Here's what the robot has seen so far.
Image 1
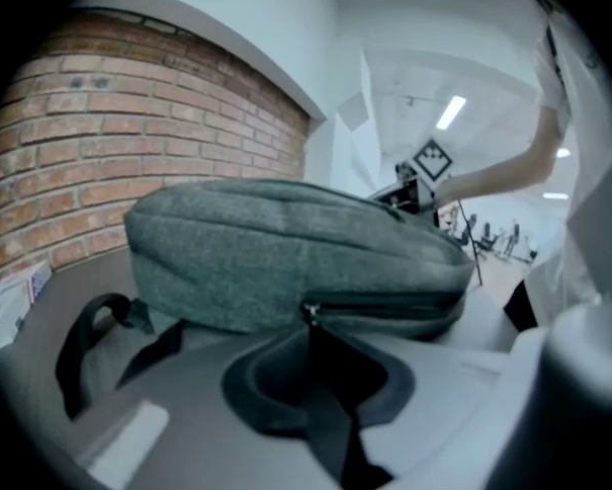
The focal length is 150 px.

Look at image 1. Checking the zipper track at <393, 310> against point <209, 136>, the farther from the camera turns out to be point <209, 136>.
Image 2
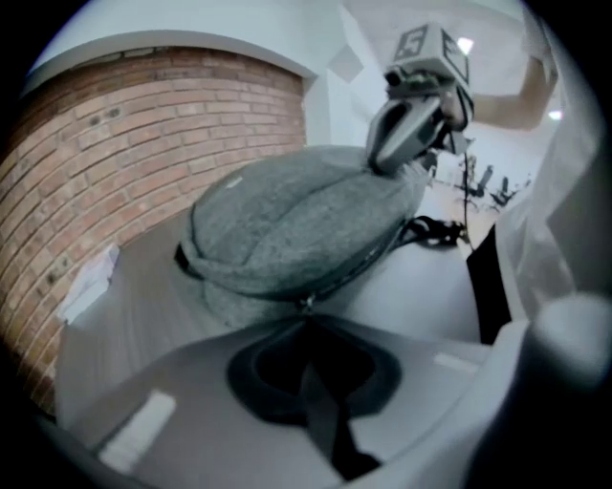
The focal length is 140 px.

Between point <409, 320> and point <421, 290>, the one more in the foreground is point <409, 320>.
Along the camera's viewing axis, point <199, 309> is 13.5 cm out.
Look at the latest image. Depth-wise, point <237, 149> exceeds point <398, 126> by 45.7 cm.
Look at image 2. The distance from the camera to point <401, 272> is 15.7 cm.
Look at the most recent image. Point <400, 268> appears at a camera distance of 16.3 cm.
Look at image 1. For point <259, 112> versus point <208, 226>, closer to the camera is point <208, 226>.
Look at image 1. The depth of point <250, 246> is 9.2 cm.
